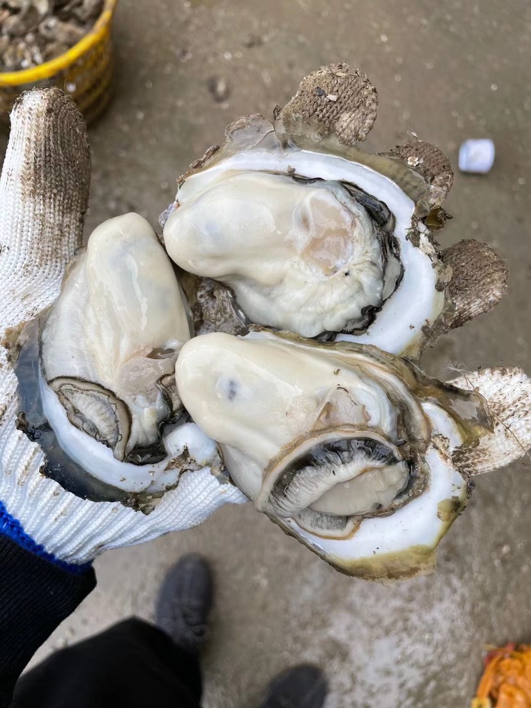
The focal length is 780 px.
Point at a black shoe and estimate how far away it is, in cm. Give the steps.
Location: (186, 601)
Opposite edges: (182, 648), (190, 553)
Apparent size = sqrt((190 - 182)**2 + (648 - 553)**2) = 95 px
Physical size ~ 17.0 cm
Distance from the camera = focal length * physical size / apparent size = 780 * 17.0 / 95 = 139.6 cm
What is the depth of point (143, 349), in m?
0.792
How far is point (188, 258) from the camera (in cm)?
80.6
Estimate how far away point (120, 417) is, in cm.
77.9
